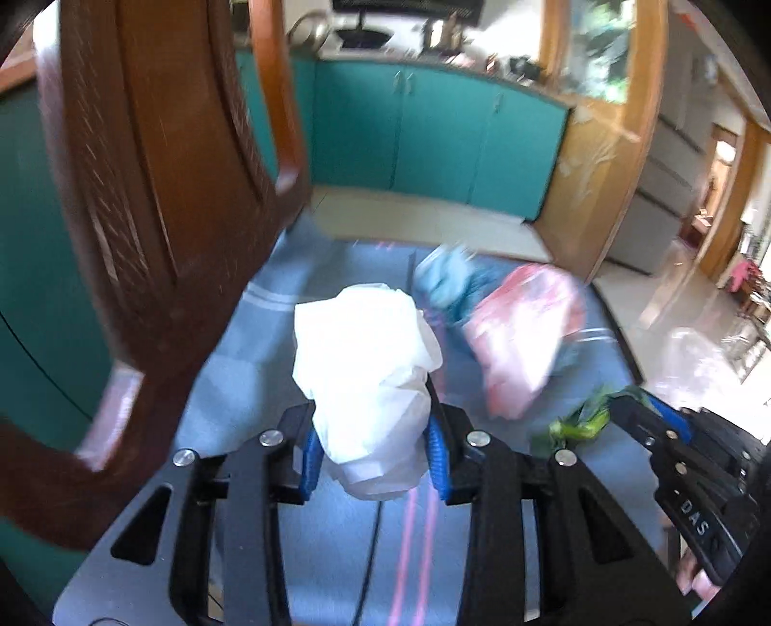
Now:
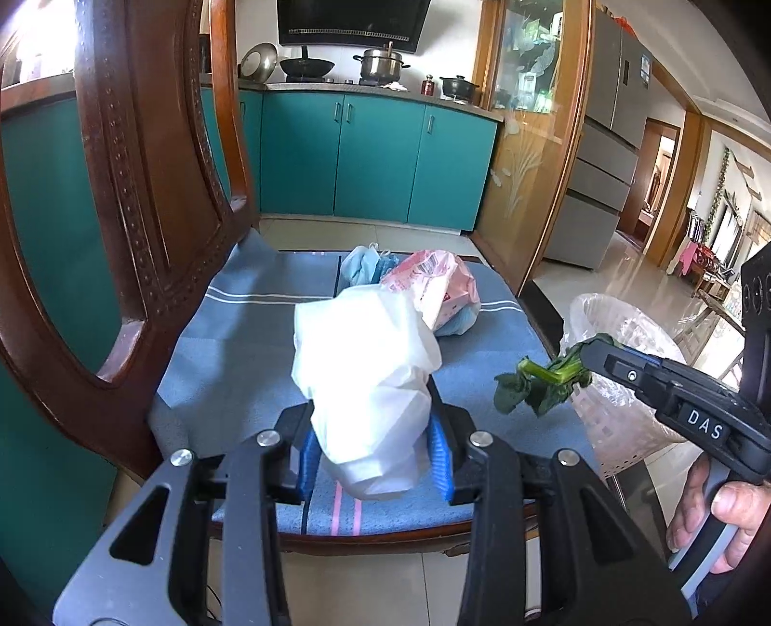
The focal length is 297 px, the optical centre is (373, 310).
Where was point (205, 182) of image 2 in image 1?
[238, 154]
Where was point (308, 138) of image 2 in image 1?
[365, 110]
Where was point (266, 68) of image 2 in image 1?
[319, 36]
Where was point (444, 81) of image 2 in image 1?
[508, 60]
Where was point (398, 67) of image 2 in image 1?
[460, 42]
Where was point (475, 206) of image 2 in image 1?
[540, 194]
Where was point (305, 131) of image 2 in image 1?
[362, 102]
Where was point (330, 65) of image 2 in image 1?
[389, 36]
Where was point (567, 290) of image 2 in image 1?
[625, 294]
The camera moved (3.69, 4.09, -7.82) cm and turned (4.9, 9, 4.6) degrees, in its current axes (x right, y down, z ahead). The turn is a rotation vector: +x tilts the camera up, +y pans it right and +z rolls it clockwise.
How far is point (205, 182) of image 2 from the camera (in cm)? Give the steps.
Same point in image 1: (238, 154)
Lens distortion: too large to triangulate
Depth ≈ 26.6 cm
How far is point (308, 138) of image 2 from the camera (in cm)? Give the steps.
Same point in image 1: (365, 110)
Lens distortion: too large to triangulate
Depth ≈ 132.0 cm
